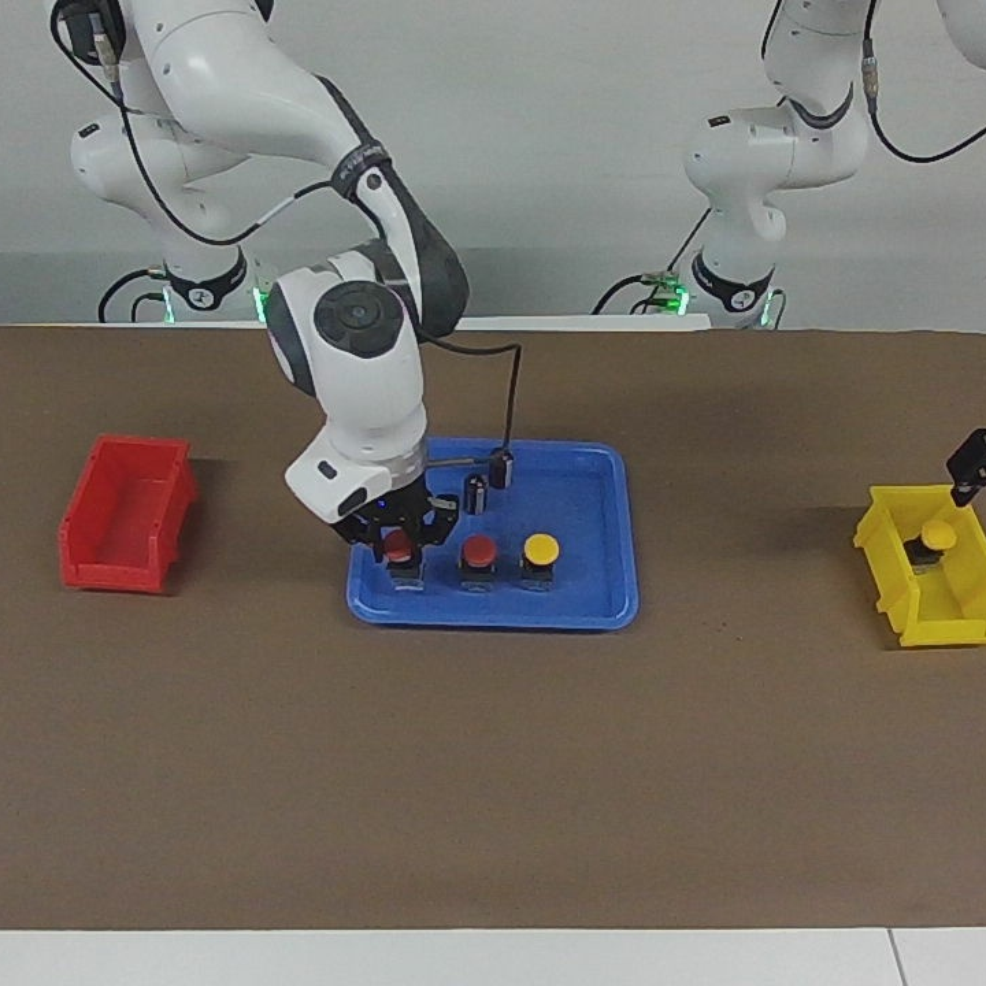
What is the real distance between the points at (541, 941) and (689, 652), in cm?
34.5
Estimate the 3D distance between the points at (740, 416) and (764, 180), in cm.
32.3
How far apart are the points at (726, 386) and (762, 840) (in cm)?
60.6
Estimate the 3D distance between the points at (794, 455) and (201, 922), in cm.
87.9
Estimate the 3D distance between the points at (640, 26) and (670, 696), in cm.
121.8
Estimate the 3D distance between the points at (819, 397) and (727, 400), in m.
0.129
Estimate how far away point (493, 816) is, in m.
0.845
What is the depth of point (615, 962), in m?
0.770
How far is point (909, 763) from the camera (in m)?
0.879
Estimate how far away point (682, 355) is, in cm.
122.0
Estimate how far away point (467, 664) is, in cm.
93.9
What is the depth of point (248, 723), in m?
0.896
